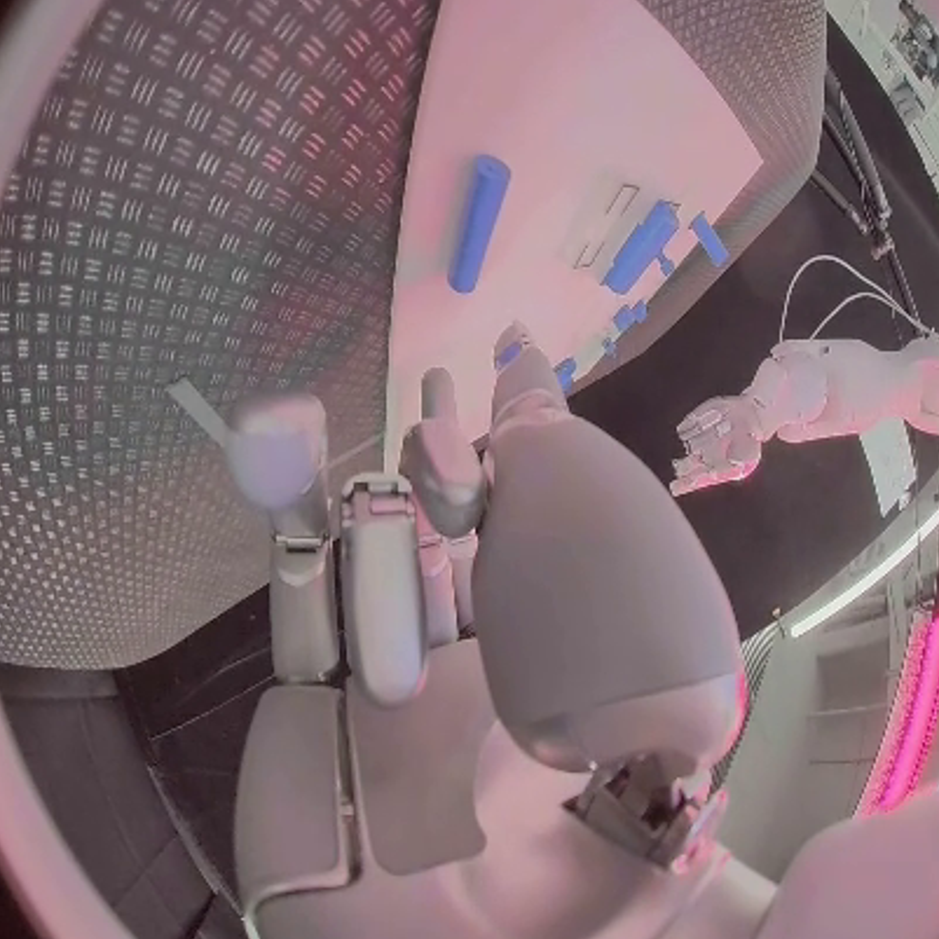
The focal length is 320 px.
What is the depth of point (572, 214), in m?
0.155
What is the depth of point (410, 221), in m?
0.104
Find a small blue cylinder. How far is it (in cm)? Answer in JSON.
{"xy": [490, 179], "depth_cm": 9.4}
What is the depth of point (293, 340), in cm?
11.5
